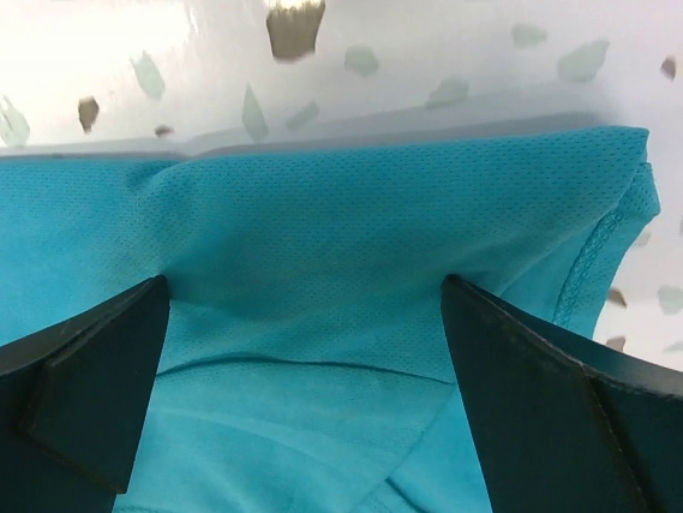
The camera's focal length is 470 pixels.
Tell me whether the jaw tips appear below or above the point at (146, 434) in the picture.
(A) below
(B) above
B
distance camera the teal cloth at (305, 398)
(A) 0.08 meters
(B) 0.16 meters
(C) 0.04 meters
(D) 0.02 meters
B
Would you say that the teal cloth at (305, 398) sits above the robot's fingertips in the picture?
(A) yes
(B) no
B
